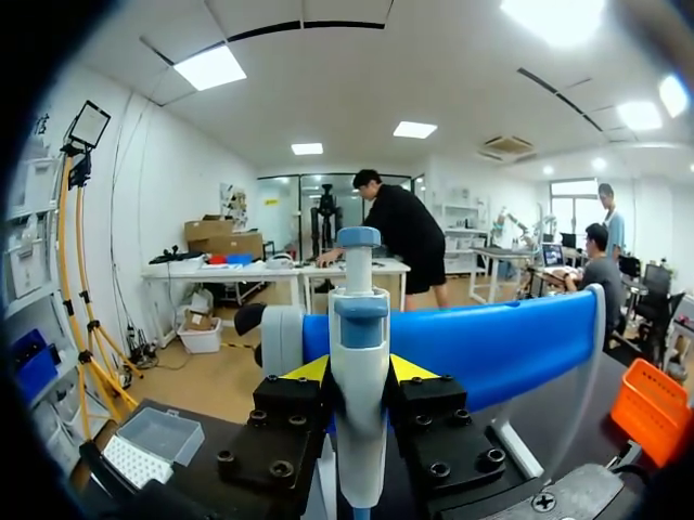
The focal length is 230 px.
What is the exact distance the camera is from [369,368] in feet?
0.288

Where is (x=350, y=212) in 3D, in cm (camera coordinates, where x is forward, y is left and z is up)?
(563.2, 19.4, 146.2)

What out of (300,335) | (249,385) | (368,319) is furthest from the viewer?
(249,385)

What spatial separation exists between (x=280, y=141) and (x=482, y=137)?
3521mm

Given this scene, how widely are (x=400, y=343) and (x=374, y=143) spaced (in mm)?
4557

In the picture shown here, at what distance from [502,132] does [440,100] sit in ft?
4.330

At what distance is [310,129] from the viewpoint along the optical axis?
10.439 feet

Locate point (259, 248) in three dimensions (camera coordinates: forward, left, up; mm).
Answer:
(3316, 1523, 351)

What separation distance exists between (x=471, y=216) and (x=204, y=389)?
5106mm

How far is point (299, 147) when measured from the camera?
3971 millimetres

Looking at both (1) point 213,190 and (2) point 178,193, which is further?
(1) point 213,190

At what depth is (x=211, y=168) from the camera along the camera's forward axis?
2.940m

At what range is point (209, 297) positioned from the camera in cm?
233.0

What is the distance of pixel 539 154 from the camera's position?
2.826 m

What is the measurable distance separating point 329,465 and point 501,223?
2827mm

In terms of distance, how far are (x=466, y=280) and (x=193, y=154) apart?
5111 mm

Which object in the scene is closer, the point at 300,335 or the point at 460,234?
the point at 300,335

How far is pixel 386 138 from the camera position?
11.780 ft

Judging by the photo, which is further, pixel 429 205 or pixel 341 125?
pixel 429 205

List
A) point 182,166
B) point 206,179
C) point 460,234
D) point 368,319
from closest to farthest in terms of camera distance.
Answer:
point 368,319
point 182,166
point 206,179
point 460,234

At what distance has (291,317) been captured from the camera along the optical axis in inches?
4.22

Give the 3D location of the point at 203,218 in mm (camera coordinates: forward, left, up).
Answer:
(2775, 2288, 784)

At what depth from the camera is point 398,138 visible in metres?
3.549
